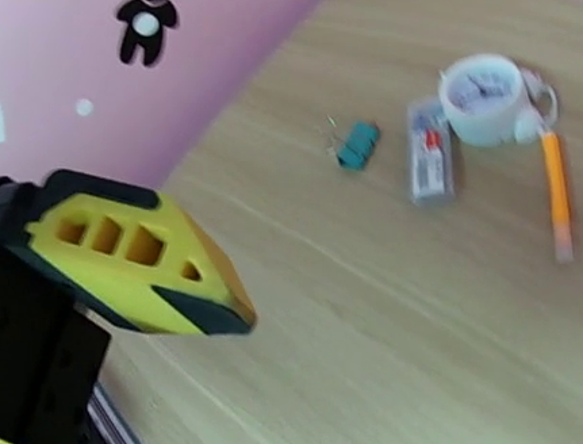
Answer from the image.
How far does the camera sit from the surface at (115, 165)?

I'd say 0.799 meters.

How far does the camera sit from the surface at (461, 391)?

I'd say 0.419 meters.

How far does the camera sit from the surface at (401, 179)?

I'd say 0.564 meters.

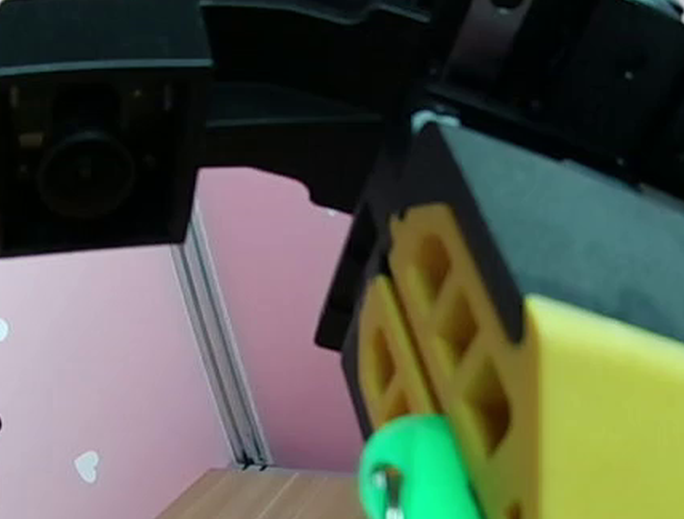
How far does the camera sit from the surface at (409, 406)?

I'd say 0.101 meters.

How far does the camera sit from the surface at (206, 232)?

I'd say 0.848 meters.

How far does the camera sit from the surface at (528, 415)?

I'd say 0.069 meters.

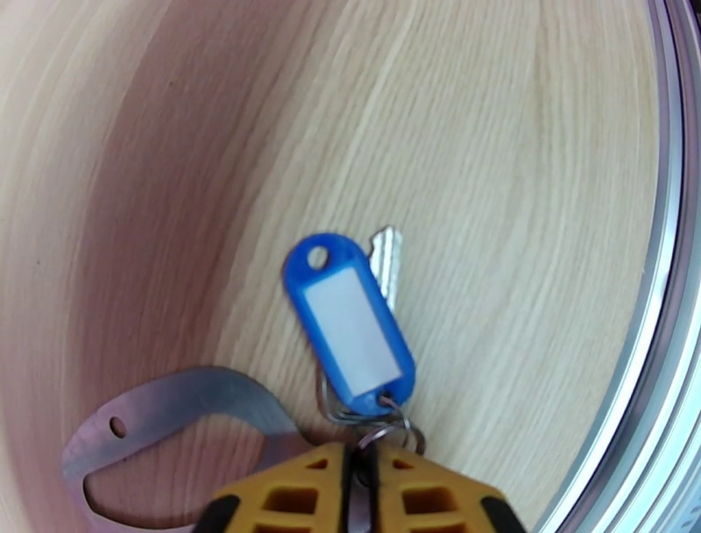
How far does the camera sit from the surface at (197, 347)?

I'd say 0.095 meters.

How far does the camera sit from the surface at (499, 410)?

I'd say 0.096 meters.

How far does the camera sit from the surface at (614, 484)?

I'd say 0.104 meters.

